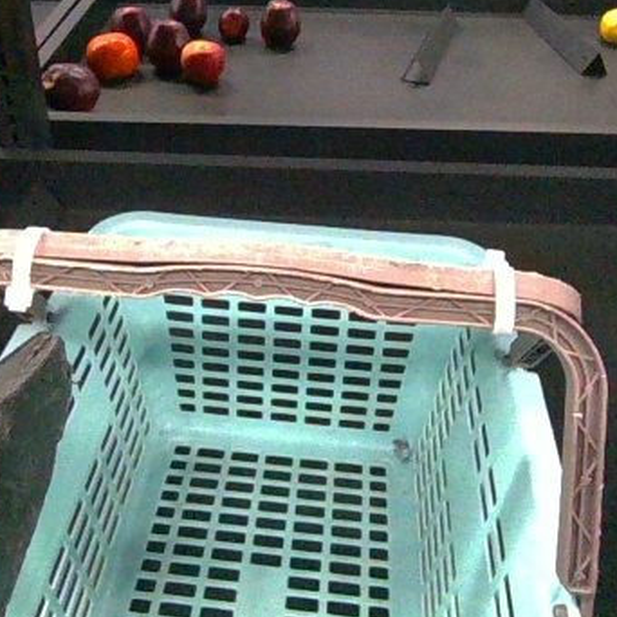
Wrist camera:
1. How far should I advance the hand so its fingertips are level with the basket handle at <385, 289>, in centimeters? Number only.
16.5
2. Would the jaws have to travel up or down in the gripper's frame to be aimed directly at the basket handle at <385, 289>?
down
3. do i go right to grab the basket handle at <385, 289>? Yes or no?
Yes
